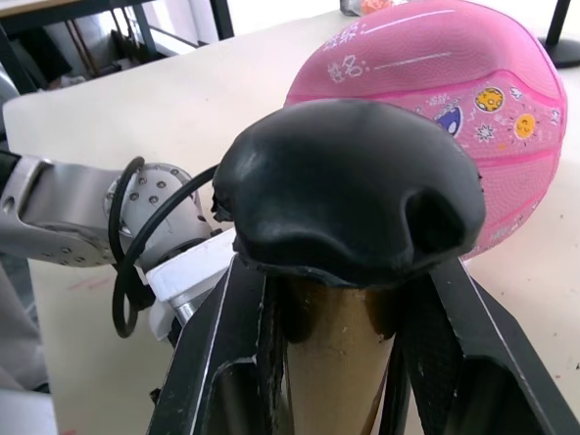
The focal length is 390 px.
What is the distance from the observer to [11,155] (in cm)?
23.0

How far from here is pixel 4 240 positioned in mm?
220

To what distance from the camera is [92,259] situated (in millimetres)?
241

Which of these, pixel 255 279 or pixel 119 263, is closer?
pixel 255 279

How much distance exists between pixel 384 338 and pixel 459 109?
0.504 ft

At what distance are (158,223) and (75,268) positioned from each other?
161mm

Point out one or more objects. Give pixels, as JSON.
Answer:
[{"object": "black knob", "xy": [349, 186]}]

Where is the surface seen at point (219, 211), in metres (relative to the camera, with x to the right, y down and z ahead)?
(-0.012, -0.001, 0.068)

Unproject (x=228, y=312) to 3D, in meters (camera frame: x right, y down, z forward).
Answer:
(-0.010, 0.016, 0.065)

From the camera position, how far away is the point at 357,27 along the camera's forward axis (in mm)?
230

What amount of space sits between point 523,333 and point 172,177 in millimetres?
220

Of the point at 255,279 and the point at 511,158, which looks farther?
the point at 511,158

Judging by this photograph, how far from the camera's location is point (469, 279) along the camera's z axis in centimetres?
6.9

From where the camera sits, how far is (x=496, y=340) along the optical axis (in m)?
0.060

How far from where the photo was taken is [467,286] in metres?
0.067

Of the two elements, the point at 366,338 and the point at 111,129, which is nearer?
the point at 366,338

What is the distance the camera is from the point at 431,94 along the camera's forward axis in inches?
7.80

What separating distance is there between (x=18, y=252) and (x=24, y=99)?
1.820 feet
